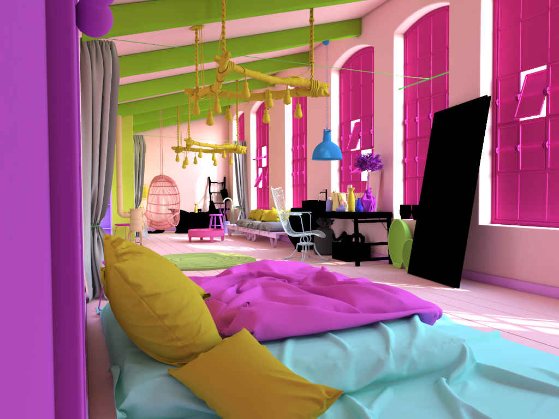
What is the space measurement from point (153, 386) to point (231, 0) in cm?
447

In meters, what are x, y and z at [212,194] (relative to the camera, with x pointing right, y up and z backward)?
(-2.21, 0.68, -15.88)

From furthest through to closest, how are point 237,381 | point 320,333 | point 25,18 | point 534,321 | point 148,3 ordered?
1. point 148,3
2. point 534,321
3. point 320,333
4. point 237,381
5. point 25,18

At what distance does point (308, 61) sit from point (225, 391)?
906 centimetres

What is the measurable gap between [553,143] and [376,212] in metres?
2.76

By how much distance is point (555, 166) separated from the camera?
519 centimetres

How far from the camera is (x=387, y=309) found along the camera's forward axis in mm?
3169

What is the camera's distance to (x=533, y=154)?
5.44m

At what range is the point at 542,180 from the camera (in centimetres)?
534

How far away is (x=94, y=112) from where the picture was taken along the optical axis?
16.9 ft

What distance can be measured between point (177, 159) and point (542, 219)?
27.6ft

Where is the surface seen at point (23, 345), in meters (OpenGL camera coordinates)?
(-0.12, -0.06, -0.23)

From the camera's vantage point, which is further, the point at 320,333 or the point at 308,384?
the point at 320,333

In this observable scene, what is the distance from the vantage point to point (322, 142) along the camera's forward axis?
321 inches

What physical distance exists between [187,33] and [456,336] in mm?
5387

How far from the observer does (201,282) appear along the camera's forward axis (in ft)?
12.6

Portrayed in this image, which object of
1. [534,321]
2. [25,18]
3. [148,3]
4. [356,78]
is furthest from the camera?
[356,78]

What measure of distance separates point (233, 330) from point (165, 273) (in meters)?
0.55

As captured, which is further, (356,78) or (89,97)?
(356,78)

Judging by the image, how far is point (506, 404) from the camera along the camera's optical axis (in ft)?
7.97

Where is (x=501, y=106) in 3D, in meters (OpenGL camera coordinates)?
(2.68, 1.32, -5.84)

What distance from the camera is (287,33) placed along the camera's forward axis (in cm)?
781
